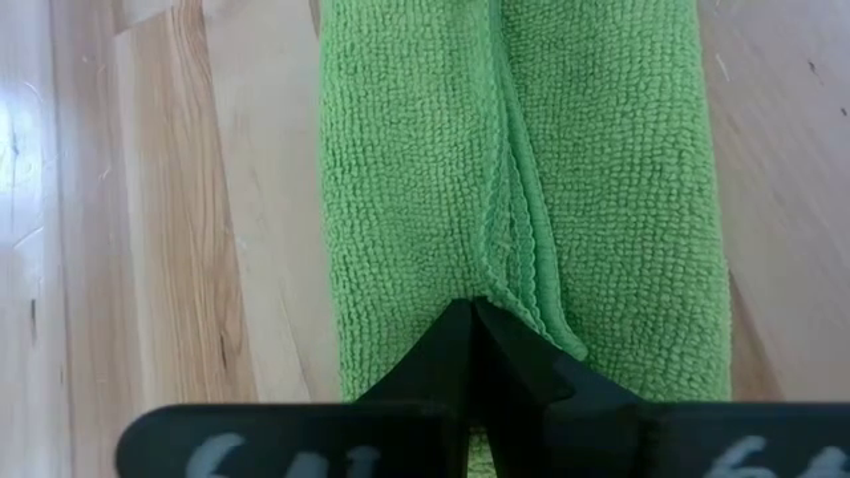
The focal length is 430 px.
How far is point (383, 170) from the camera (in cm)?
11.1
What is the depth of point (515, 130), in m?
0.110
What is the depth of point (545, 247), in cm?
10.3
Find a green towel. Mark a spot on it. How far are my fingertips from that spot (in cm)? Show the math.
Where the fingertips would meet: at (468, 318), depth ≈ 11.0 cm
Green towel: at (518, 165), depth ≈ 10.9 cm
Forward = object depth - fingertip depth = 10.9 - 11.0 = -0.1 cm
Right of the fingertips ≈ 1.3 cm
Down from the fingertips ≈ -3.9 cm
Straight-line distance = √(forward² + right² + down²) = √((-0.1)² + 1.3² + (-3.9)²) = 4.1 cm
